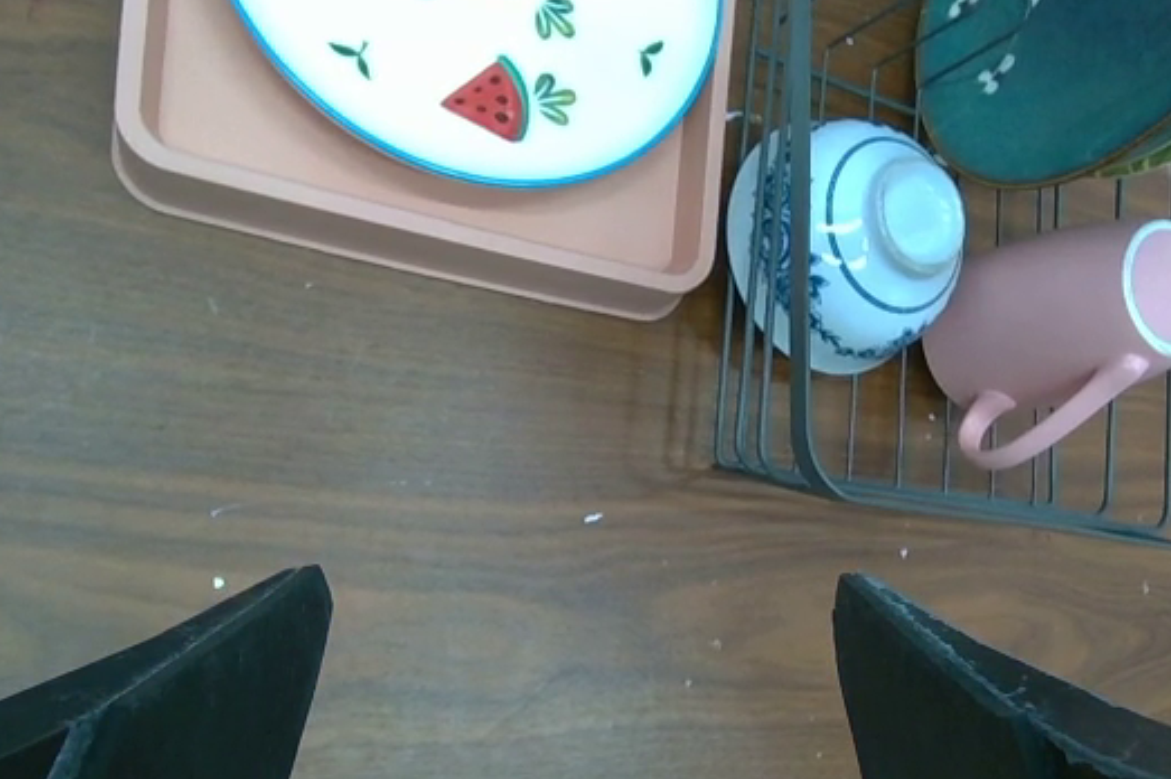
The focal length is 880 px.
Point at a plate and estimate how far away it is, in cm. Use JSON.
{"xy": [513, 45], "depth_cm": 34.7}
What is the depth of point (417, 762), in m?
0.347
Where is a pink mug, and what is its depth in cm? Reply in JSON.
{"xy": [1066, 316], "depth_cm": 36.1}
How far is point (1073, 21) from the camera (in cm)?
38.6
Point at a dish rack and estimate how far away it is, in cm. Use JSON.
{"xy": [1160, 471], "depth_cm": 53.4}
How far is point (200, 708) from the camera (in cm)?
10.3
